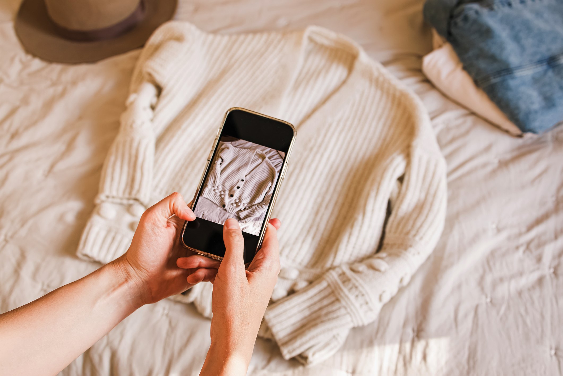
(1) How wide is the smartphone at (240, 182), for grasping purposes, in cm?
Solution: 7.8 cm.
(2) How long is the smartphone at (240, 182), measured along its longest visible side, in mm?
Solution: 159 mm.
